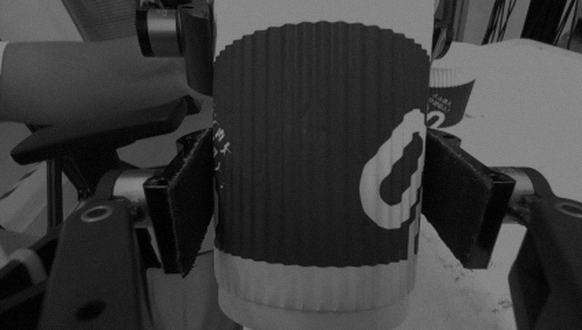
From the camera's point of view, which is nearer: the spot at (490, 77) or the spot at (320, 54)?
The spot at (320, 54).
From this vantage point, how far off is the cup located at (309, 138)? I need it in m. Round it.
Approx. 0.07 metres.
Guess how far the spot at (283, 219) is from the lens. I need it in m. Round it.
Approx. 0.08 metres.
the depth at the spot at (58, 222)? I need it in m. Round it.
Approx. 1.29 metres.
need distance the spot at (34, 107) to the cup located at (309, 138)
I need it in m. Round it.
Approx. 0.39 metres.
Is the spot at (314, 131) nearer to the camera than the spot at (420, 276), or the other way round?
The spot at (314, 131).
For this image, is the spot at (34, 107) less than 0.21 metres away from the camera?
No.
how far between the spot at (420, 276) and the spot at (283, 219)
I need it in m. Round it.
Approx. 0.19 metres.
